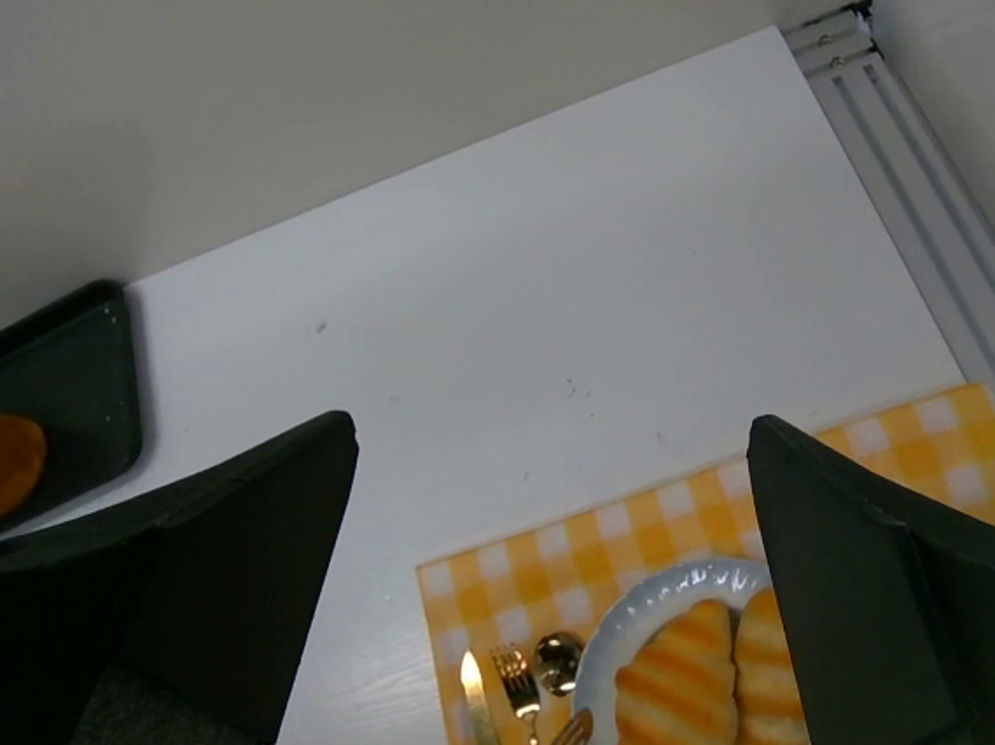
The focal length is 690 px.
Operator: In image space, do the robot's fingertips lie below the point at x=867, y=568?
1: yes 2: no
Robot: 2
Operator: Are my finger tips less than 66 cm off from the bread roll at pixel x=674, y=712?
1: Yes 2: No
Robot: 1
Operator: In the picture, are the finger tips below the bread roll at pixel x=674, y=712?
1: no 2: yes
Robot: 1
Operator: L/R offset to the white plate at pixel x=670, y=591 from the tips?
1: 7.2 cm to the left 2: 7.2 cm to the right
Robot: 2
